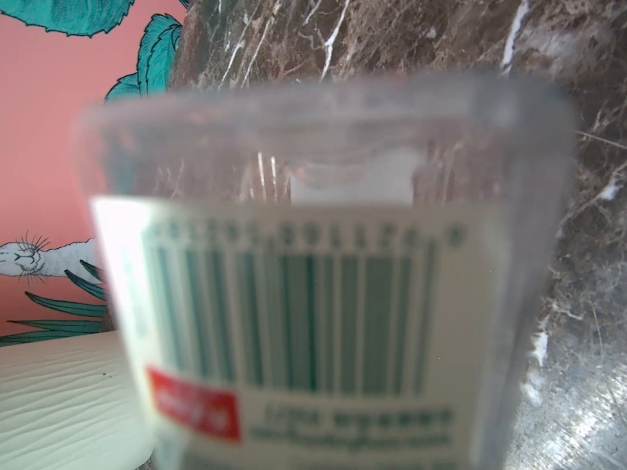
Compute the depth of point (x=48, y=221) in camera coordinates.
19.7in
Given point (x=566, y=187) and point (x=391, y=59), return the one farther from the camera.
point (x=391, y=59)
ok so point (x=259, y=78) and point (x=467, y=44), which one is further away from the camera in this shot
point (x=259, y=78)
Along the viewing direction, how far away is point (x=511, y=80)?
6.9in
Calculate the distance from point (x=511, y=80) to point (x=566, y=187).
3.0in
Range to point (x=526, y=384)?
6.4in
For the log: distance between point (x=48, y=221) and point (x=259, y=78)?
18.2in
